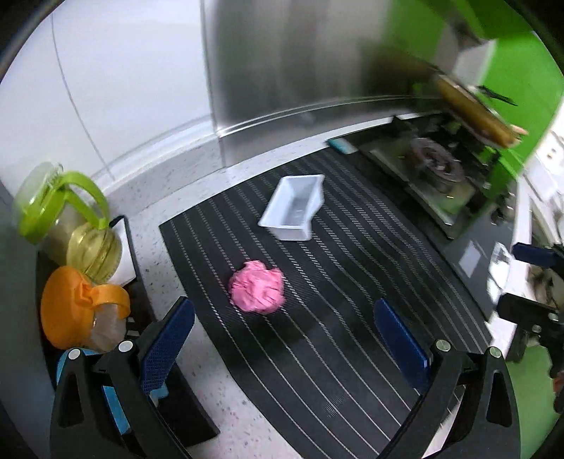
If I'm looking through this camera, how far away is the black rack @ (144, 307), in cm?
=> It's roughly 20.0 centimeters from the lens.
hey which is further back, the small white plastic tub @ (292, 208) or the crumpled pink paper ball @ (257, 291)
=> Looks like the small white plastic tub.
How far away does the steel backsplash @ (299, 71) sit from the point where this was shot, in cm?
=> About 25.0 centimeters.
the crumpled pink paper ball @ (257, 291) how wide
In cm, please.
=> Somewhere near 5.2 centimeters.
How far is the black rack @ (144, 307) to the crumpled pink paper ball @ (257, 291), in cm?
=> The distance is about 13.9 centimeters.
